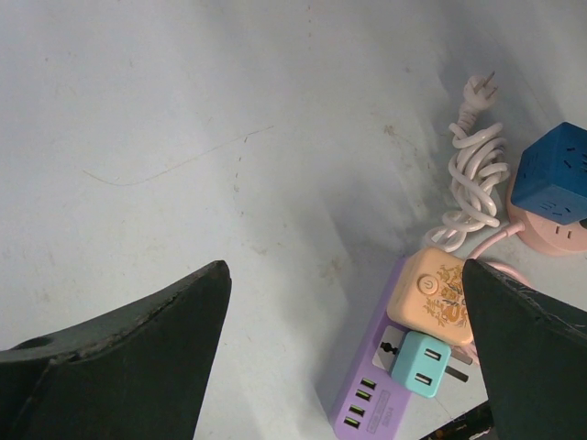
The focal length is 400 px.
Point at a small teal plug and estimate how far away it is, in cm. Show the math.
Pixel: (423, 353)
Opposite edges: (410, 390), (431, 336)
Size in pixels = sqrt((431 - 410)^2 + (390 - 336)^2) = 58 px
Real size ≈ 4.0 cm
Distance = focal length * real size / size in pixels = 400 * 4.0 / 58 = 27.6 cm
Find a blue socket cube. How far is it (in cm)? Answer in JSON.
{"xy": [569, 173], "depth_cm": 30.4}
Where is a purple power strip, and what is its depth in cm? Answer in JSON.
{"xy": [367, 414], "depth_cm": 30.7}
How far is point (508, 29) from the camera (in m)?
0.43
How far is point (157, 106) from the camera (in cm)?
35.6
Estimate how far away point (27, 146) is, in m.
0.33
